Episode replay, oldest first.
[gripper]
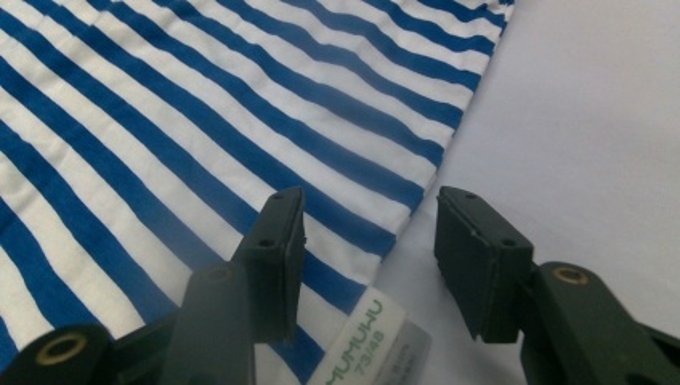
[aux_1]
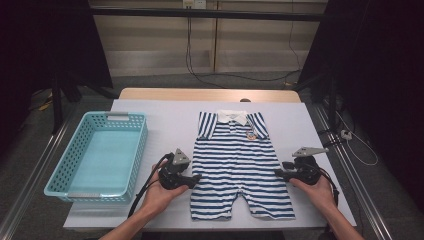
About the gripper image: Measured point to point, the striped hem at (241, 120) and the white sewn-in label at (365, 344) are 91mm apart.
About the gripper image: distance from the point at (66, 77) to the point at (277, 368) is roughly 155mm
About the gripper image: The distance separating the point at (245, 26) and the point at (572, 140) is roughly 142mm.
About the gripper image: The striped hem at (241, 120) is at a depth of 135mm.
